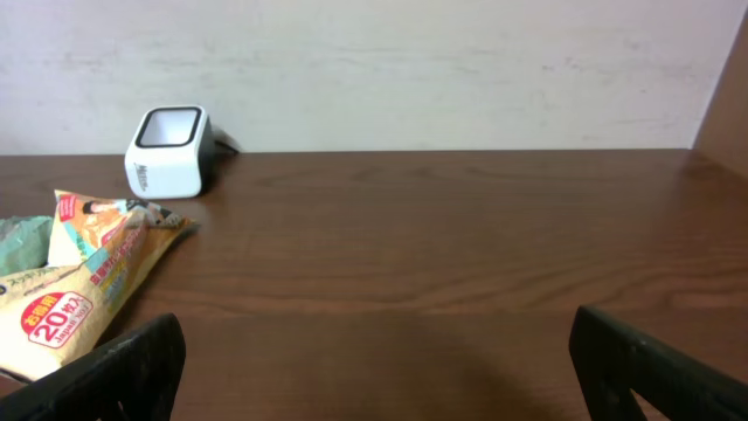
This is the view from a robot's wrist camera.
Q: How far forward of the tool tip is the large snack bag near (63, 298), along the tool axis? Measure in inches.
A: 5.5 in
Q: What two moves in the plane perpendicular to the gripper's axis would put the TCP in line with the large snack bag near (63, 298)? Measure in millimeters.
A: Left 217 mm / down 96 mm
